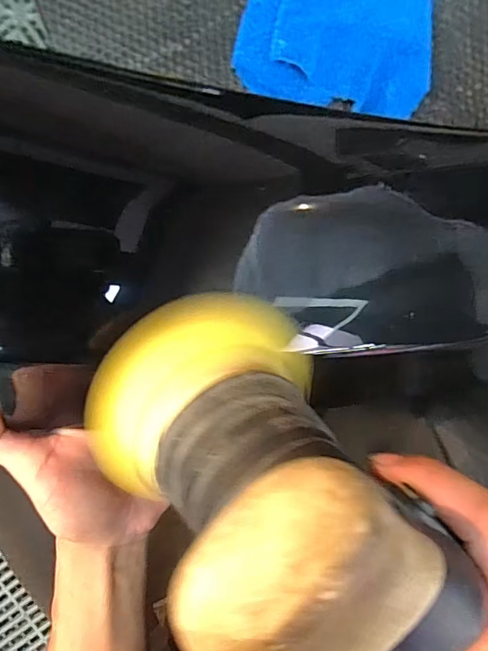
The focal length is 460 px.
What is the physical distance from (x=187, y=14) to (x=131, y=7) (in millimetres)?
63

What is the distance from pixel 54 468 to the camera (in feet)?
0.74

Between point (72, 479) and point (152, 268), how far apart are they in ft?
0.85

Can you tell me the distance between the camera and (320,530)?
0.303 feet

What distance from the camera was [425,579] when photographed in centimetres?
12.5

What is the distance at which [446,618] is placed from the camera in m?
0.13

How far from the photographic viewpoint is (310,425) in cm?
16.7

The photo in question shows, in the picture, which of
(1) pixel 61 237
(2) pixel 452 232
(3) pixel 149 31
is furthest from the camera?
(3) pixel 149 31

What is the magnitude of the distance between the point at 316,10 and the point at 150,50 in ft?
0.60

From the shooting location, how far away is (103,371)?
191mm

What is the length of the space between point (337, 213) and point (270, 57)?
15.85 inches

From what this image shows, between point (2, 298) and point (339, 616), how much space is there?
1.072 ft

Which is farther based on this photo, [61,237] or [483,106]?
[483,106]

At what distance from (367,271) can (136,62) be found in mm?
458

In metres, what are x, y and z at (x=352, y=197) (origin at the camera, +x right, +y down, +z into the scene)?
(0.052, -0.056, 0.240)

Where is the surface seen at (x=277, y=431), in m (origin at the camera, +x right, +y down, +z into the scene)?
(0.012, 0.039, 0.156)

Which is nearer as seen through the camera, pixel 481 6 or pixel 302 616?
pixel 302 616

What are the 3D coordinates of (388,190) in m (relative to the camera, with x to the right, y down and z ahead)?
(0.072, -0.062, 0.252)

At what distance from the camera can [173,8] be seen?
588 mm

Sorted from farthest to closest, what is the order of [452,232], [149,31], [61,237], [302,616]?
1. [149,31]
2. [61,237]
3. [452,232]
4. [302,616]

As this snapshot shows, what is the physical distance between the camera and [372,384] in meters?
0.38

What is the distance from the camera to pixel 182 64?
586mm

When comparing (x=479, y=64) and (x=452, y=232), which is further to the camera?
(x=479, y=64)
